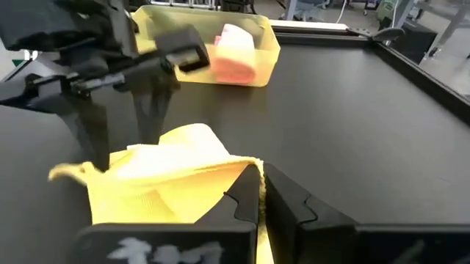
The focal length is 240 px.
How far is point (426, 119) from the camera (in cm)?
38.5
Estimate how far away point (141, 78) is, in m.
0.19
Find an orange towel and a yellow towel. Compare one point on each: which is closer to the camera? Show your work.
Orange towel: at (232, 63), depth ≈ 37.0 cm
Yellow towel: at (129, 185), depth ≈ 20.0 cm
Depths: 20.0 < 37.0
Closer to the camera: yellow towel
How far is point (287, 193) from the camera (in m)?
0.07
